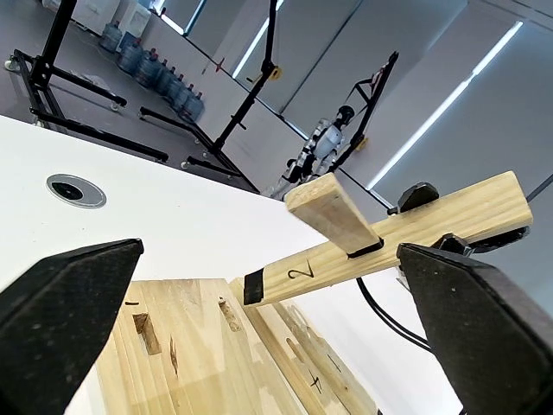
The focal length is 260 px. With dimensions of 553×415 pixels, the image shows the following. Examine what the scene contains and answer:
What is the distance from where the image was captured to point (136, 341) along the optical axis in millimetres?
191

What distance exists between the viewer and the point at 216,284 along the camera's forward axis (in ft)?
0.979

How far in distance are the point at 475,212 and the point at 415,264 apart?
140 mm

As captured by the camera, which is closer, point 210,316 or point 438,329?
point 438,329

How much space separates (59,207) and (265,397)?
10.92 inches

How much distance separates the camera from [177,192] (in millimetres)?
463

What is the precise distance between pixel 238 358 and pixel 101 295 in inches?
7.61

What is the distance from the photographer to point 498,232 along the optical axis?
0.184m

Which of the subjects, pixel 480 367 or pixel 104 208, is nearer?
pixel 480 367

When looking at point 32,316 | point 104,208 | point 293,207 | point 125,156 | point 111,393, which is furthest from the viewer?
point 125,156

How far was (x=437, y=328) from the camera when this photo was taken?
2.93 inches

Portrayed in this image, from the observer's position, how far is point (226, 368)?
0.222 metres

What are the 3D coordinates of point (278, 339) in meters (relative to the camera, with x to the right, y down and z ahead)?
(0.003, 0.129, 0.300)

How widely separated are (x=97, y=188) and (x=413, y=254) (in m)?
0.373

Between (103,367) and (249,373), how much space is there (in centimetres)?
11.6

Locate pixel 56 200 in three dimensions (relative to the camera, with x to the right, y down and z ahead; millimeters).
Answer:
(-232, -28, 278)

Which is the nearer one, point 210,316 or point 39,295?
point 39,295

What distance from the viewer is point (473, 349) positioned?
6.0 cm

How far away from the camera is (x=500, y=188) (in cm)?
18.7

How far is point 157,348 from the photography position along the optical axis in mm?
197

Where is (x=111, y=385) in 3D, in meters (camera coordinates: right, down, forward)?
(-0.101, 0.097, 0.161)

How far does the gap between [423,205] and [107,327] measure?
212 millimetres

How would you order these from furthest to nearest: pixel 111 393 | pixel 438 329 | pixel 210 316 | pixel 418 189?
1. pixel 210 316
2. pixel 418 189
3. pixel 111 393
4. pixel 438 329
